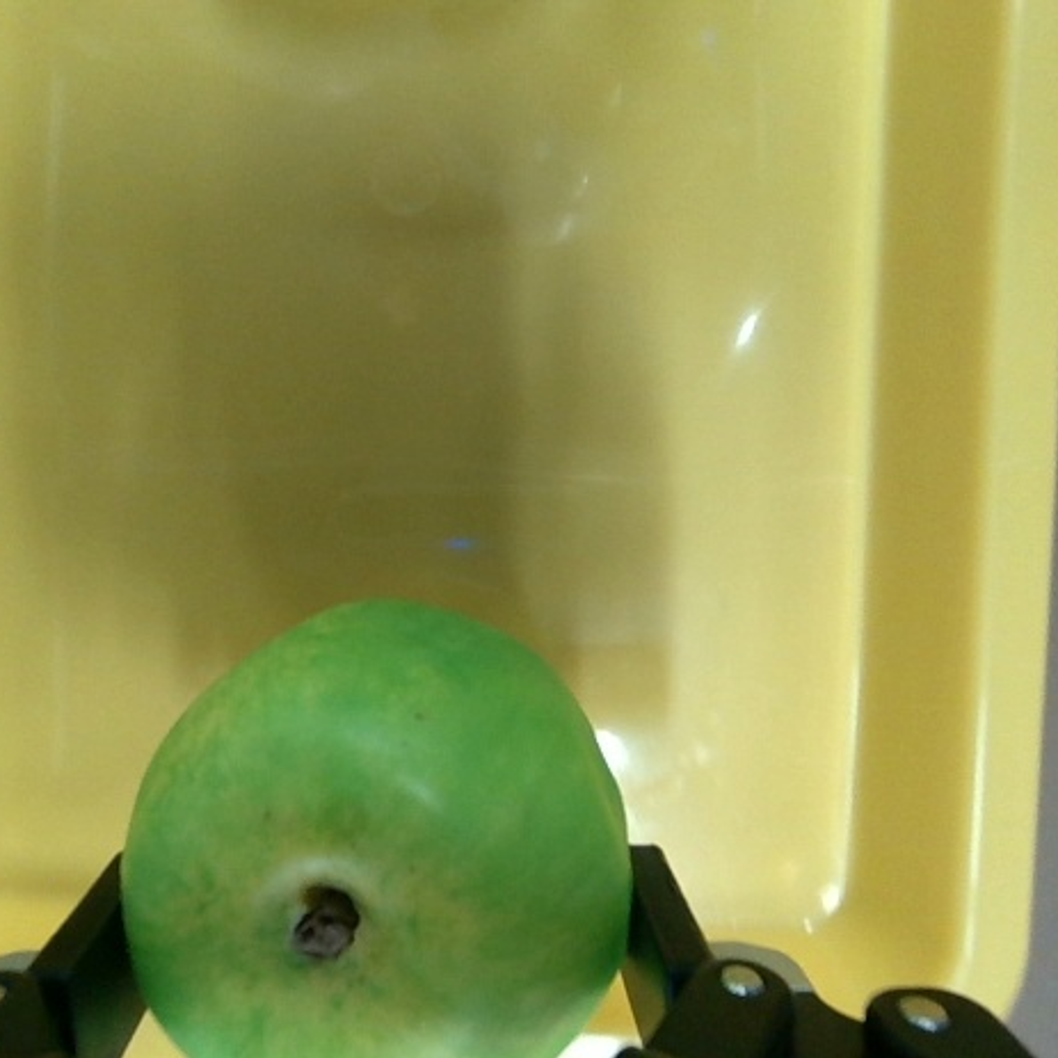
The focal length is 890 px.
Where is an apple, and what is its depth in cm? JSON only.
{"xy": [380, 862], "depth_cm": 11.6}
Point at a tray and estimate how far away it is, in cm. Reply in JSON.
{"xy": [629, 337], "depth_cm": 20.0}
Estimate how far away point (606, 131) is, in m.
0.199
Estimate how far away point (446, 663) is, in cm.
12.9
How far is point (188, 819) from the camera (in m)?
0.121
